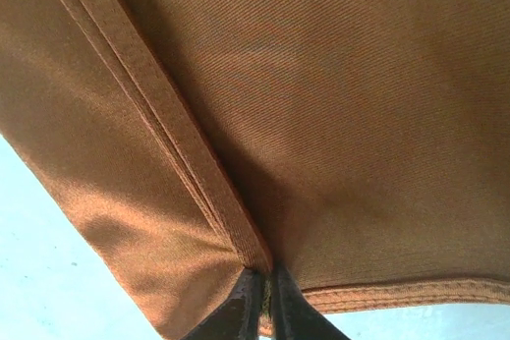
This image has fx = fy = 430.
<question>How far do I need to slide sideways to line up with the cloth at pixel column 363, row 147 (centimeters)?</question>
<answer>Should be 2.6 centimeters to the right.</answer>
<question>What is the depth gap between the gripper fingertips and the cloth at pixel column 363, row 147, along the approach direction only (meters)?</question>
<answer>Approx. 0.007 meters.</answer>
